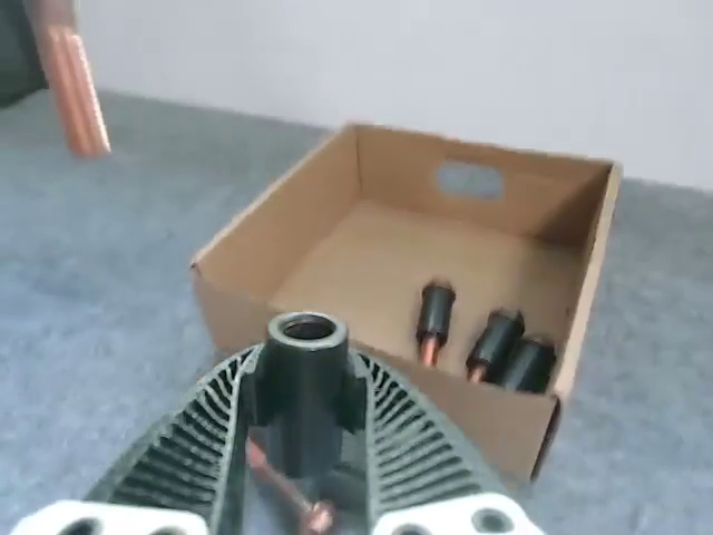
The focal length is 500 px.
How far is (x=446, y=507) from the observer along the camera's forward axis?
0.247 ft

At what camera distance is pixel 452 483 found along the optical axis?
0.271 feet

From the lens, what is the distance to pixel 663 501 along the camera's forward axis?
22.3cm

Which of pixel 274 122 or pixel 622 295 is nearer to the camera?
pixel 622 295

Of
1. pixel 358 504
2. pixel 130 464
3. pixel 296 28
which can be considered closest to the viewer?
pixel 130 464

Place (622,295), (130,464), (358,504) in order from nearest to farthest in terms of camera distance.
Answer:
(130,464)
(358,504)
(622,295)

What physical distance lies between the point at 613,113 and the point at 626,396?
23.0 centimetres

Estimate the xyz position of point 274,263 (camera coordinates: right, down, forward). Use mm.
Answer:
(-59, -3, 328)

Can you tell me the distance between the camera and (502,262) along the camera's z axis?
355 mm

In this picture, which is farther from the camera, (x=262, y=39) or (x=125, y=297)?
(x=262, y=39)

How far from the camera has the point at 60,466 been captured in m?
0.254

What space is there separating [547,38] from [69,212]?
0.420m

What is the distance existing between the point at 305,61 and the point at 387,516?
48.6 centimetres

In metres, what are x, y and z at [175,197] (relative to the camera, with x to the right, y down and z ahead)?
(-0.171, -0.064, 0.456)

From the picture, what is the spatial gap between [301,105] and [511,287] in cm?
31.2

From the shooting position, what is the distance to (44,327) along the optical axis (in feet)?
1.093

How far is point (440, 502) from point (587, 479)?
19.0cm

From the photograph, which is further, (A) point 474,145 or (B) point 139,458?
(A) point 474,145

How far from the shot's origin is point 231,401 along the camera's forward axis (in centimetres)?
10.2

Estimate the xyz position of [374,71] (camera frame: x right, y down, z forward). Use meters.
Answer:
(0.010, -0.181, 0.464)

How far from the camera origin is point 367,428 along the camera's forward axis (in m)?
0.097

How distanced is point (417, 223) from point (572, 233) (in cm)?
11.3

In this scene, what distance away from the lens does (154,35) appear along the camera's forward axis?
1.863 feet
